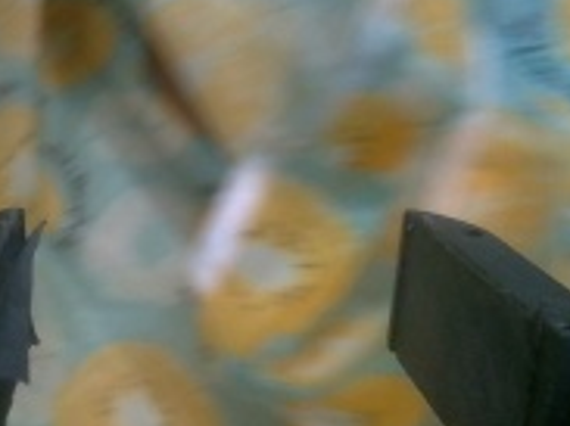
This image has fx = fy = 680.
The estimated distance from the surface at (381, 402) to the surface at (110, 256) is 0.092 metres.
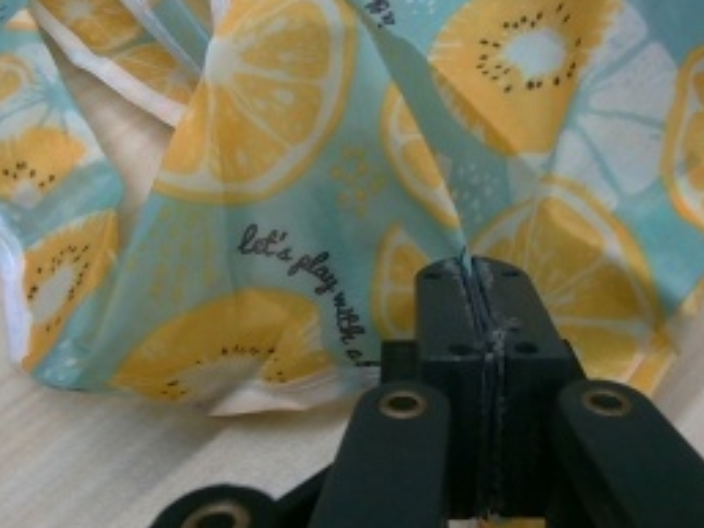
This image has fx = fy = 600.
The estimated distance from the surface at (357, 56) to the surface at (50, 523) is 0.116 metres.
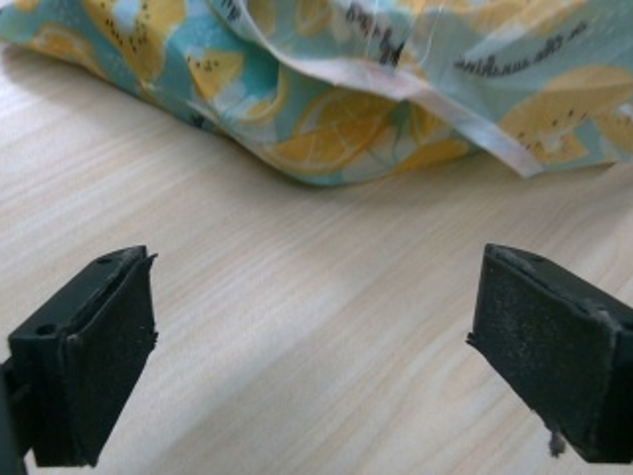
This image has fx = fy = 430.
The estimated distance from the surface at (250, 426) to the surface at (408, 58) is 0.113 metres.
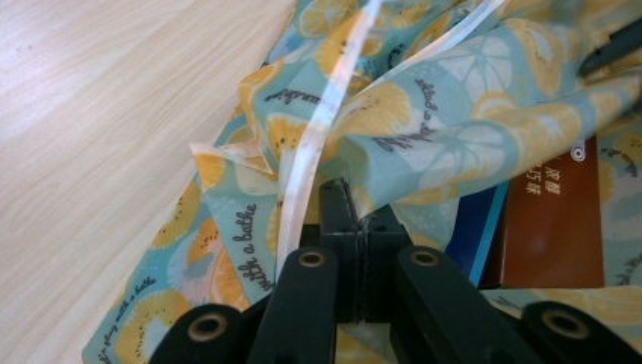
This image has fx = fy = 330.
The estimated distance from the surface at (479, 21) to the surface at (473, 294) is 0.171 metres.
